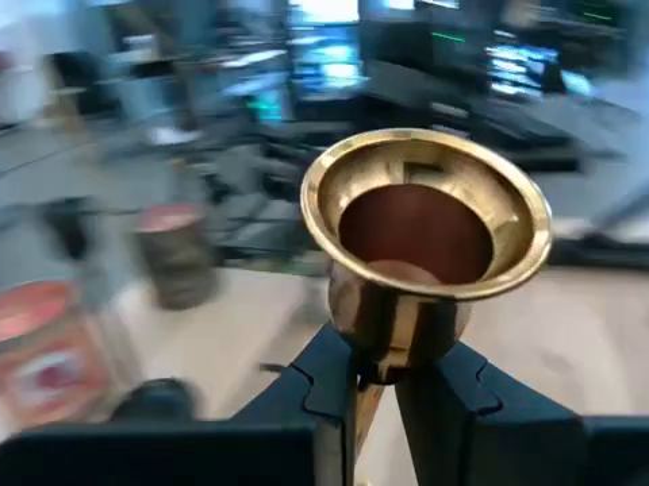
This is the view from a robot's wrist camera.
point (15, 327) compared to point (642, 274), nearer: point (15, 327)
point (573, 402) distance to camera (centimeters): 46.6
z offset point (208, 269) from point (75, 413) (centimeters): 13.4
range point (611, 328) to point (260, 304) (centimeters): 46.0
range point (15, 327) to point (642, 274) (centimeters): 79.1
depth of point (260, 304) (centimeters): 43.5
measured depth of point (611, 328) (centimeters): 56.3
